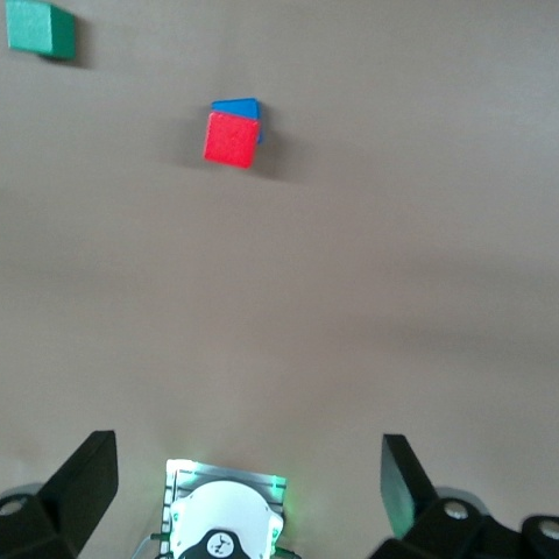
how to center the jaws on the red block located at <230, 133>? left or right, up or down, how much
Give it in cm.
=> 4.1 left and 17.6 up
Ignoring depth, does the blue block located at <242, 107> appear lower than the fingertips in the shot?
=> no
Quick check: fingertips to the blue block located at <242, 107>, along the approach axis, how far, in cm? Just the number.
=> 36.3
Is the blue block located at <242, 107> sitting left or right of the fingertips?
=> left
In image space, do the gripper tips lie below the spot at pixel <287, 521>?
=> no
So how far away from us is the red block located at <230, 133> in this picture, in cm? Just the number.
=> 46.4
